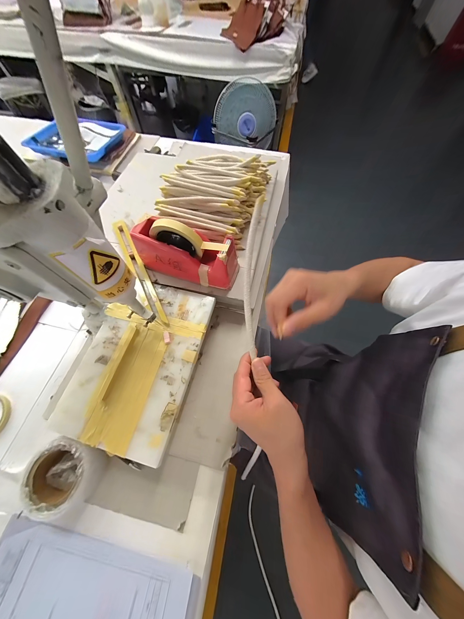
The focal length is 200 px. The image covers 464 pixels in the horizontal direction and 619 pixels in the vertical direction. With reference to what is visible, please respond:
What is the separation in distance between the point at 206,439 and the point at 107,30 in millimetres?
2082

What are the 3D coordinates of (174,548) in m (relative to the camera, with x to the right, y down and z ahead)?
(-0.086, 0.360, 0.305)

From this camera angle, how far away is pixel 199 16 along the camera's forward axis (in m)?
1.343

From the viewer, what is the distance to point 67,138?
18.9 cm

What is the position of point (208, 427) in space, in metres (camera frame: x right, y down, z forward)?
(-0.044, 0.216, 0.372)

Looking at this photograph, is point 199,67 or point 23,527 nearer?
point 23,527

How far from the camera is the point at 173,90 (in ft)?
6.522

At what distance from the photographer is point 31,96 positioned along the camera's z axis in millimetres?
1502

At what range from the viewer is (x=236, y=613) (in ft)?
2.441

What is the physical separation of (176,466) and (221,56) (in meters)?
1.956

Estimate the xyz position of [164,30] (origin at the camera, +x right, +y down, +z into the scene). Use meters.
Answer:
(-0.392, -1.623, 1.176)

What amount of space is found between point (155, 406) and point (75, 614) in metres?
0.283

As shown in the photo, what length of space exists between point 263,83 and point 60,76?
64.18 inches

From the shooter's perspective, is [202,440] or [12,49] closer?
[202,440]

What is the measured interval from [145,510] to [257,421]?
0.910 ft

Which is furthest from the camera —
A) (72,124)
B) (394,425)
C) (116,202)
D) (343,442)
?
(116,202)

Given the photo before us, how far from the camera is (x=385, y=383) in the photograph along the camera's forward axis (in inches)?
10.25

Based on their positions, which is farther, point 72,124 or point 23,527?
point 23,527

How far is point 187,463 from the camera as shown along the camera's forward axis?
0.352m

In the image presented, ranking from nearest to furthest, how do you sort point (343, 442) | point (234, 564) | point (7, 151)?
point (7, 151), point (343, 442), point (234, 564)

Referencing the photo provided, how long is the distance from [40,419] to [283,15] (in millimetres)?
2254

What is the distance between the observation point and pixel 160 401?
34.1 cm

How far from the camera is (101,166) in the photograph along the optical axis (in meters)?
0.660
